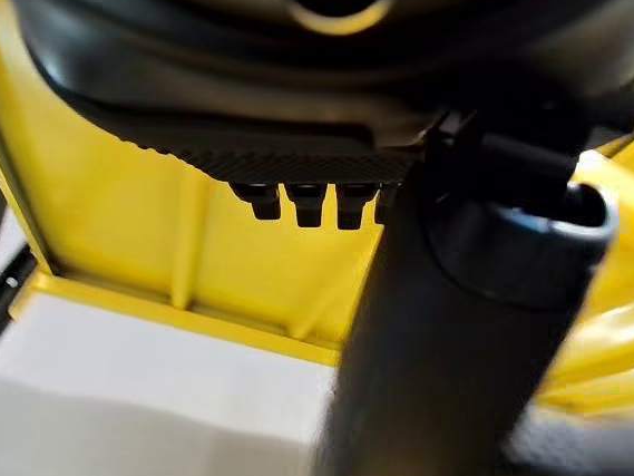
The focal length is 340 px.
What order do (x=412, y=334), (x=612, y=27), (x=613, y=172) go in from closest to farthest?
(x=612, y=27)
(x=412, y=334)
(x=613, y=172)

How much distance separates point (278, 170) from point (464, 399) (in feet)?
0.212

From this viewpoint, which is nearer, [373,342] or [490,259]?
[490,259]

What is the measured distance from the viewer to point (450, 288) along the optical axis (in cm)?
6.0

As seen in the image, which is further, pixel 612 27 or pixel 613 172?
pixel 613 172

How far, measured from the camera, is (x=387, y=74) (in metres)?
0.053

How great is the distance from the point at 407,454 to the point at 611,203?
0.211ft

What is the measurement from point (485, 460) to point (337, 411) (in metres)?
0.037

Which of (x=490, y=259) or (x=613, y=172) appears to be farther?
(x=613, y=172)

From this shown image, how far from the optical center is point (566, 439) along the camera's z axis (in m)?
0.083

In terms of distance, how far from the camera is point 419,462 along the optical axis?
0.232 feet

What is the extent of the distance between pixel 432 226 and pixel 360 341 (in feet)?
0.116

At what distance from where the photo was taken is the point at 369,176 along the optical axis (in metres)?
0.080

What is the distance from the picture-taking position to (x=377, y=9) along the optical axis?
47mm

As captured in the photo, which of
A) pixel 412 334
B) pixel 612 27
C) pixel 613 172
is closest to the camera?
pixel 612 27

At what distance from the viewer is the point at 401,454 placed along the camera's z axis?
7.2 centimetres

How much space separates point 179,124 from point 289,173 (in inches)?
1.10

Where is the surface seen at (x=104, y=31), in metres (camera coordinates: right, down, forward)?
(-0.031, -0.030, 0.051)

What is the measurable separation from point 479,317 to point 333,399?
0.163 ft

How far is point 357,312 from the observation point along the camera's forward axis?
86 millimetres

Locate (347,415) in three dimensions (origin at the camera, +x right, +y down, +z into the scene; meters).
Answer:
(0.007, 0.043, 0.081)

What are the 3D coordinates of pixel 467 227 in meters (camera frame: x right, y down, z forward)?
(0.026, -0.002, 0.057)

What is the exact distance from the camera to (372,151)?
0.065 metres
